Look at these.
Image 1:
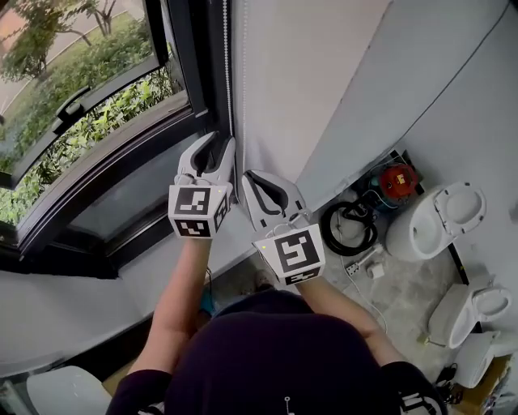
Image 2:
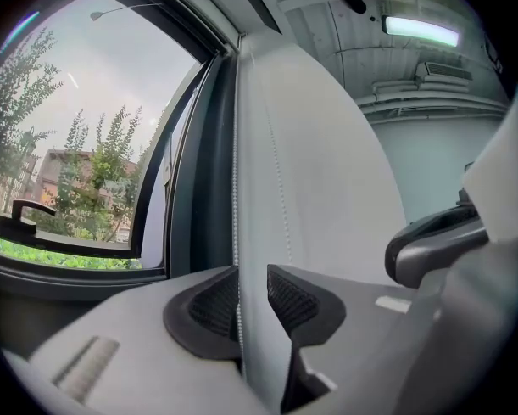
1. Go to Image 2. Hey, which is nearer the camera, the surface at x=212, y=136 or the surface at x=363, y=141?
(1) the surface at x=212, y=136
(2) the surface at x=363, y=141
2
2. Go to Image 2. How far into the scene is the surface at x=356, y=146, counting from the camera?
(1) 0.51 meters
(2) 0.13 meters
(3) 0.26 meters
2
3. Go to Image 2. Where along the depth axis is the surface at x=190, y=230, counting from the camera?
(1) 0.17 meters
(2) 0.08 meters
1
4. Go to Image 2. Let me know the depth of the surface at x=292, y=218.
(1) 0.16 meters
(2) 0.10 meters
1
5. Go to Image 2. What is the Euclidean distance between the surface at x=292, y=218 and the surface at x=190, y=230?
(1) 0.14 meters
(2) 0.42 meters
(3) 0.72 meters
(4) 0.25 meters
1
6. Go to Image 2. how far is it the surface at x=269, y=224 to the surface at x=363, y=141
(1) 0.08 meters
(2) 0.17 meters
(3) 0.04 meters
2
